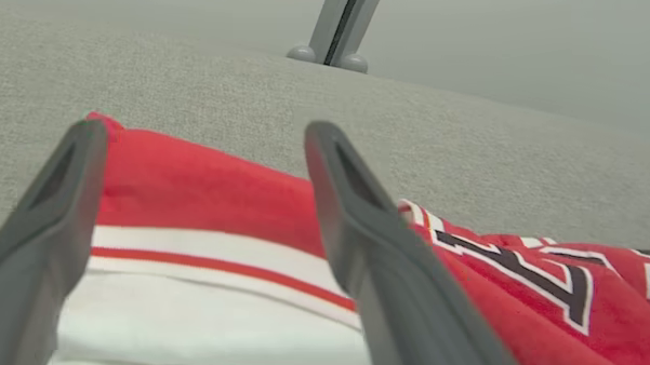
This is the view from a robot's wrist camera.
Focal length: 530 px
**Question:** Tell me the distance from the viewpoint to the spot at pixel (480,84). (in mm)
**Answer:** roughly 803 mm

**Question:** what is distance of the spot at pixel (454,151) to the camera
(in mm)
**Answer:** roughly 351 mm

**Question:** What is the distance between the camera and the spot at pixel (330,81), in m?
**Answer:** roughly 0.385 m

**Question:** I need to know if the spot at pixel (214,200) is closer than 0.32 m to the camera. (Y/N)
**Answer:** Y

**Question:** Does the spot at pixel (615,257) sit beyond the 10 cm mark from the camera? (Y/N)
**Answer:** Y

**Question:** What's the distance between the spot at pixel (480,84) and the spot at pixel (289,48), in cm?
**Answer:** roughly 28.7 cm

